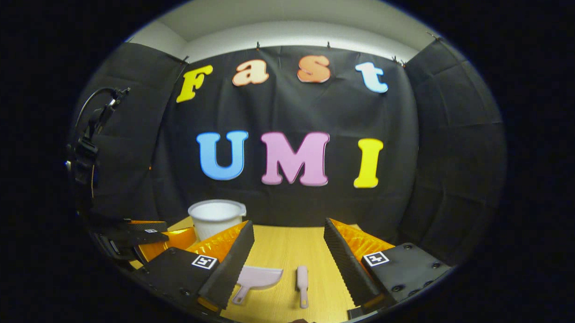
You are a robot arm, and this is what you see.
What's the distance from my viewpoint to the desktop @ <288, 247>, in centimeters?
About 50.7 centimeters.
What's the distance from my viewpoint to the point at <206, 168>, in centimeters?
About 60.9 centimeters.
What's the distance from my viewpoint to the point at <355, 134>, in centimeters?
About 55.2 centimeters.
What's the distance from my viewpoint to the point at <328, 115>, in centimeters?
About 55.5 centimeters.
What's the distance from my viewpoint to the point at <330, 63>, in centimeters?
About 53.5 centimeters.
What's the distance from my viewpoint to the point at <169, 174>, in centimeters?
About 63.6 centimeters.
